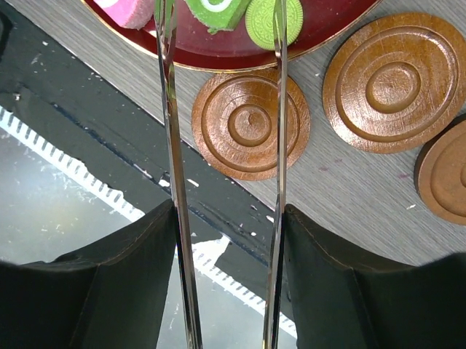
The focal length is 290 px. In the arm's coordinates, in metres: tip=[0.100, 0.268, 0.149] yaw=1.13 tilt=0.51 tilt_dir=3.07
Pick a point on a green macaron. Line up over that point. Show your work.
Green macaron: at (259, 12)
Where the gripper would land: (258, 139)
Offset right in the picture ~ -0.003 m
Offset up in the picture ~ 0.104 m
Picture right, in the arm's axes = (cos(yaw), sin(yaw)) = (cos(1.13), sin(1.13)) = (0.427, 0.904)
Picture up, in the arm's axes = (-sin(yaw), cos(yaw)) = (-0.904, 0.427)
Move = offset right * picture right + offset up * picture up = -0.003 * (0.427, 0.904) + 0.104 * (-0.904, 0.427) = (-0.095, 0.042) m
Target = tip + move = (0.100, 0.268) + (-0.095, 0.042) = (0.005, 0.310) m
Distance to move = sqrt((-0.095)**2 + 0.042**2) = 0.104 m
Lined up before the move (within 0.02 m)? 0.104 >= 0.02, so no
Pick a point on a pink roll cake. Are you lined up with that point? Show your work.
Pink roll cake: at (129, 14)
Where the gripper would land: (258, 139)
Offset right in the picture ~ -0.097 m
Offset up in the picture ~ 0.101 m
Picture right, in the arm's axes = (cos(yaw), sin(yaw)) = (cos(1.13), sin(1.13)) = (0.427, 0.904)
Picture up, in the arm's axes = (-sin(yaw), cos(yaw)) = (-0.904, 0.427)
Move = offset right * picture right + offset up * picture up = -0.097 * (0.427, 0.904) + 0.101 * (-0.904, 0.427) = (-0.133, -0.045) m
Target = tip + move = (0.100, 0.268) + (-0.133, -0.045) = (-0.033, 0.223) m
Distance to move = sqrt((-0.133)**2 + (-0.045)**2) = 0.140 m
Lined up (within 0.02 m)? 0.140 >= 0.02, so no
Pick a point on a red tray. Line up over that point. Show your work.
Red tray: at (223, 51)
Where the gripper would land: (258, 139)
Offset right in the picture ~ -0.034 m
Offset up in the picture ~ 0.076 m
Picture right, in the arm's axes = (cos(yaw), sin(yaw)) = (cos(1.13), sin(1.13)) = (0.427, 0.904)
Picture up, in the arm's axes = (-sin(yaw), cos(yaw)) = (-0.904, 0.427)
Move = offset right * picture right + offset up * picture up = -0.034 * (0.427, 0.904) + 0.076 * (-0.904, 0.427) = (-0.083, 0.002) m
Target = tip + move = (0.100, 0.268) + (-0.083, 0.002) = (0.017, 0.270) m
Distance to move = sqrt((-0.083)**2 + 0.002**2) = 0.083 m
Lined up before the move (within 0.02 m)? 0.083 >= 0.02, so no
